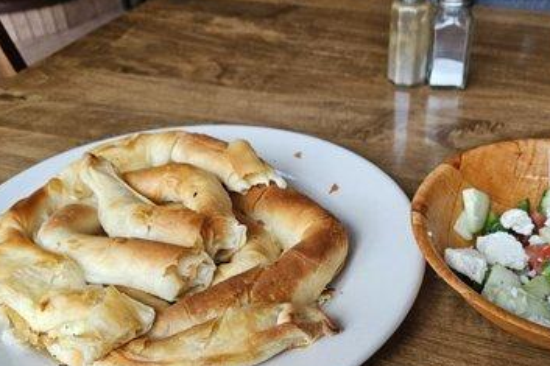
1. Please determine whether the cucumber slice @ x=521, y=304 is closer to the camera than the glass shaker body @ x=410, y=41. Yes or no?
Yes.
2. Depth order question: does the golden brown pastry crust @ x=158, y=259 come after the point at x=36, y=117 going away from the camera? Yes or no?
No.
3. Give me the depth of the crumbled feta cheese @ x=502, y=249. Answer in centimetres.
The z-distance from the camera to the crumbled feta cheese @ x=502, y=249 is 49.1 centimetres.
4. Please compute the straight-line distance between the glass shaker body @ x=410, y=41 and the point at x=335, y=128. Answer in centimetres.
The vector from the glass shaker body @ x=410, y=41 to the point at x=335, y=128 has a length of 9.8 centimetres.
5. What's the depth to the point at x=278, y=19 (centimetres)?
The depth of the point at x=278, y=19 is 88.9 centimetres.
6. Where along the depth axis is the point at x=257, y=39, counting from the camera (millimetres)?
The point at x=257, y=39 lies at roughly 843 millimetres from the camera.
